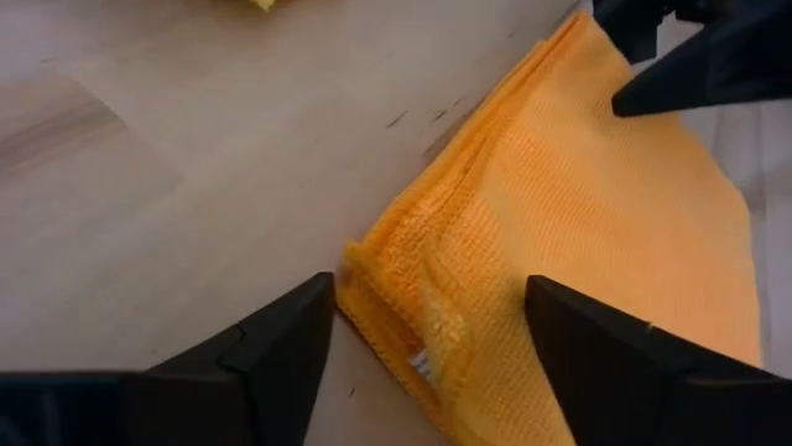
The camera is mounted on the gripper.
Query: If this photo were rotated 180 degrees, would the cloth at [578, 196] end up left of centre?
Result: yes
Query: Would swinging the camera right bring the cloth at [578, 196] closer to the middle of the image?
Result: yes
